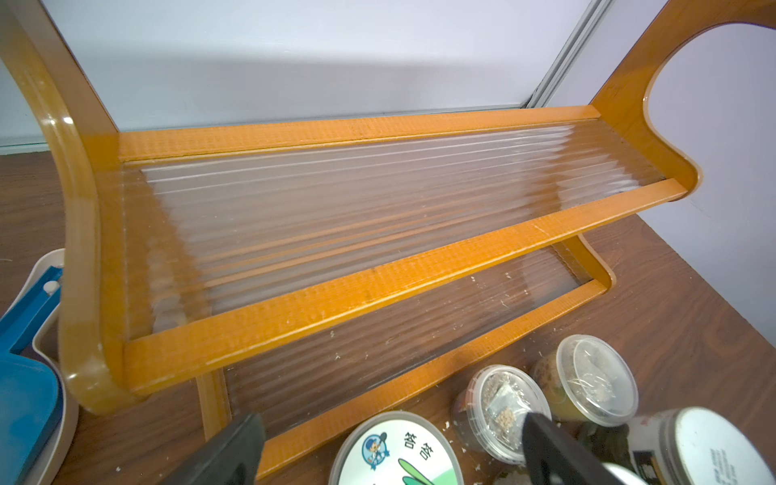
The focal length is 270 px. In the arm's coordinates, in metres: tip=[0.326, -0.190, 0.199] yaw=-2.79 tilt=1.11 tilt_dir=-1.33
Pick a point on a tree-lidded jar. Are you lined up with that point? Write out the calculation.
Tree-lidded jar: at (395, 458)
Spot straight below the gripper: (353, 436)
Gap right in the image ≈ 0.027 m
Gap up in the image ≈ -0.011 m
Image right, in the arm's axes = (cos(yaw), sin(yaw)) = (cos(-2.79), sin(-2.79)) = (-0.939, -0.344)
Image up, in the arm's axes = (-sin(yaw), cos(yaw)) = (0.344, -0.939)
Move = gap right · image right + gap up · image up = 0.027 · (-0.939, -0.344) + (-0.011) · (0.344, -0.939) = (-0.029, 0.001) m
Goal = tip + move = (0.326, -0.190) + (-0.029, 0.001) = (0.297, -0.189) m
Length of the move = √((-0.029)² + 0.001²) = 0.029 m
Lined up (within 0.02 m)? 0.029 ≥ 0.02, so no
